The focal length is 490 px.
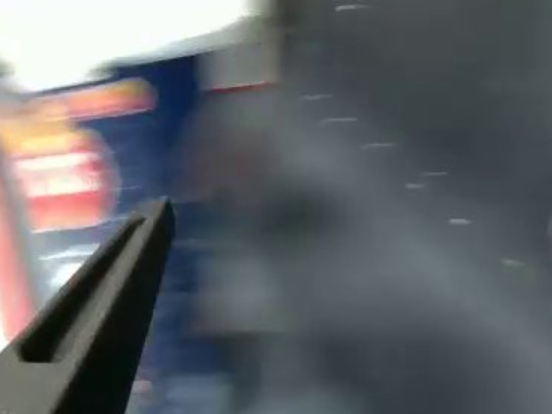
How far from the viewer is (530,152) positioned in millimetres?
311

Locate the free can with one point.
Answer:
(93, 126)

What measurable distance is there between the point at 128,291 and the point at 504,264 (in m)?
0.302

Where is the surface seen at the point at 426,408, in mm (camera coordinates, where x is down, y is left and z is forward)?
(119, -89, 276)

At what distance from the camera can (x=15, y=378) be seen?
0.077 meters

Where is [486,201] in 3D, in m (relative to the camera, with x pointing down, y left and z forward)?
(-0.004, -0.152, 0.340)

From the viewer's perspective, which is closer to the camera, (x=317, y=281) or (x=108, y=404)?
(x=108, y=404)

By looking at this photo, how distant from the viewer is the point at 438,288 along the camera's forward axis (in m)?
0.353

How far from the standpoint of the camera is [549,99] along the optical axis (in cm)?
29.4

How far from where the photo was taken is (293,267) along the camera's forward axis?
14.35 inches

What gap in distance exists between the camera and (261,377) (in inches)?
11.50

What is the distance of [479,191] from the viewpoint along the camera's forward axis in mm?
343

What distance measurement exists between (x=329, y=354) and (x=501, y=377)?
11.2 centimetres

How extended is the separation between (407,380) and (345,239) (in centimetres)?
12.7

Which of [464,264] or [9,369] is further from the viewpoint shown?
[464,264]

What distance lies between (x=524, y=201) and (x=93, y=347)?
1.015 feet

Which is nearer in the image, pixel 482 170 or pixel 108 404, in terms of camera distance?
pixel 108 404

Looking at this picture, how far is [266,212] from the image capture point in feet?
1.353
